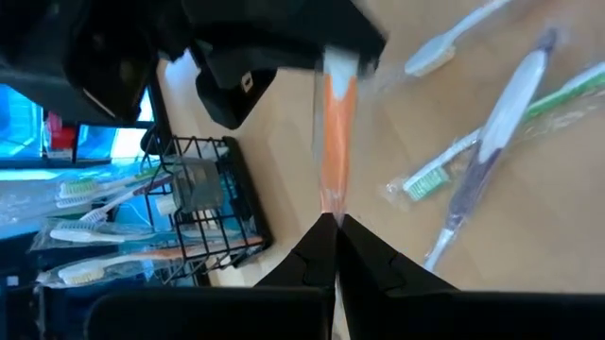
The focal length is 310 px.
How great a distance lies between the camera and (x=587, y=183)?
15.1 centimetres

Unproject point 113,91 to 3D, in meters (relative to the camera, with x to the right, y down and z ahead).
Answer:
(-0.082, -0.035, 0.131)

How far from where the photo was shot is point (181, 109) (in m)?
0.54

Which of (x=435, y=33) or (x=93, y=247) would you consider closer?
(x=435, y=33)

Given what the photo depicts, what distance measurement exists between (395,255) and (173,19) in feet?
0.46

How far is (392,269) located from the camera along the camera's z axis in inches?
2.59

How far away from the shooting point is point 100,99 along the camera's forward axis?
0.407ft

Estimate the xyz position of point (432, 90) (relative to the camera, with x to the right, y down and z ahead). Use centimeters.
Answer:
(8.7, -5.7, 20.8)

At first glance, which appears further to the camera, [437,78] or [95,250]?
[95,250]

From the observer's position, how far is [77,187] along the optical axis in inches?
11.80

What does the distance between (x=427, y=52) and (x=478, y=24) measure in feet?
0.10

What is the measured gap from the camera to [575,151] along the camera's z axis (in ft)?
0.51

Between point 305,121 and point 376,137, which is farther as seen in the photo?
point 305,121

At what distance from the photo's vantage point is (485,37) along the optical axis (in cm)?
18.4

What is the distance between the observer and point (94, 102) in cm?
12.2

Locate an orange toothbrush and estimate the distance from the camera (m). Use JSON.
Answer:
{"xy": [331, 204], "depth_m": 0.113}

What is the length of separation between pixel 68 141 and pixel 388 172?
2.66m

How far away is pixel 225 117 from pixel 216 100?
1.4 centimetres
